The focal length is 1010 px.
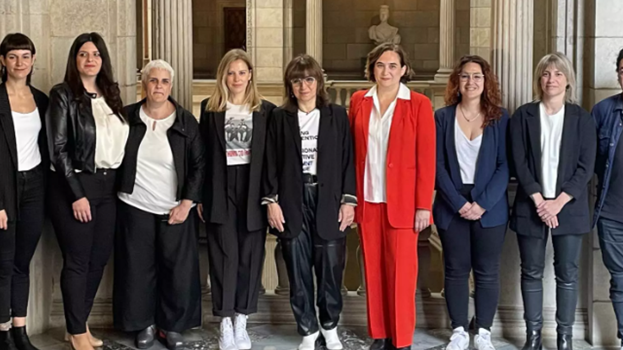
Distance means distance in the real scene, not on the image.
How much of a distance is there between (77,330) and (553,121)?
281 cm

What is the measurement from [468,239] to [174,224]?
162cm

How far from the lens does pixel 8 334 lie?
550 cm

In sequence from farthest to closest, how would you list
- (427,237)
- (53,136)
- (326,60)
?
(326,60) > (427,237) > (53,136)

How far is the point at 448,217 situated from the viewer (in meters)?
5.50

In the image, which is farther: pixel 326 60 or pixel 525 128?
pixel 326 60

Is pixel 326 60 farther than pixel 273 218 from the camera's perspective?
Yes

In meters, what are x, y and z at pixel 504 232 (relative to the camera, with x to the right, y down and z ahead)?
(1.06, 0.32, 5.52)

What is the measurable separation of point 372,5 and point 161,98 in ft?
40.3

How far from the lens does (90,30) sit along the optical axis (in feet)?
19.6

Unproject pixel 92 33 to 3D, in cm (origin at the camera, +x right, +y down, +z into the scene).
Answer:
(-118, -76, 542)

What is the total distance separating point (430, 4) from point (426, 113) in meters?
12.2

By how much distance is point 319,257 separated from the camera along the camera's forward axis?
546 cm

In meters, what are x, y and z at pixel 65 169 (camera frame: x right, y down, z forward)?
(-1.29, -0.03, 5.29)

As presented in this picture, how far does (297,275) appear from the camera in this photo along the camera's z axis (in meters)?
5.46

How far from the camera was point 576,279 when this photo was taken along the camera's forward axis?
544 cm

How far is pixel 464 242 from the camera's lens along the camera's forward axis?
5.50 meters

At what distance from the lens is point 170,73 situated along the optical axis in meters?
5.47

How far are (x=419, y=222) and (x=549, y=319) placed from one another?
46.8 inches

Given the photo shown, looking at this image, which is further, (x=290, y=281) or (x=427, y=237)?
(x=427, y=237)

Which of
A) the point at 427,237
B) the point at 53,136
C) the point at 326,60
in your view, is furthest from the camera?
the point at 326,60

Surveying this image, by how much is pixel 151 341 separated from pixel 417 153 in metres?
1.87

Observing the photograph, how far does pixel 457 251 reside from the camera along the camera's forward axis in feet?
18.0
